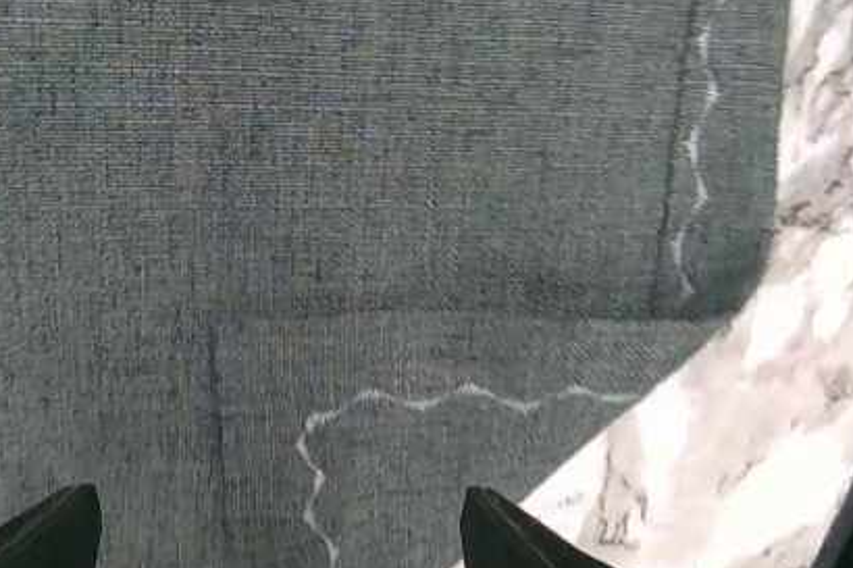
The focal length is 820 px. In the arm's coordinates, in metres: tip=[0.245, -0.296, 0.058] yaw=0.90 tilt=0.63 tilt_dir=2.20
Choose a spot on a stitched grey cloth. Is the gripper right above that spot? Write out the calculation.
Stitched grey cloth: pixel (277, 217)
Spot straight below the gripper: (251, 437)
Error right in the image ≈ 0.007 m
Error up in the image ≈ 0.050 m
Image right, in the arm's axes = (cos(yaw), sin(yaw)) = (cos(0.90), sin(0.90)) = (0.622, 0.783)
Image up, in the arm's axes = (-sin(yaw), cos(yaw)) = (-0.783, 0.622)
Move = error right × image right + error up × image up = 0.007 × (0.622, 0.783) + 0.050 × (-0.783, 0.622) = (-0.035, 0.037) m
Goal = tip + move = (0.245, -0.296) + (-0.035, 0.037) = (0.210, -0.259) m
Distance to move = √((-0.035)² + 0.037²) = 0.051 m
Lined up (within 0.02 m)? 0.051 ≥ 0.02, so no
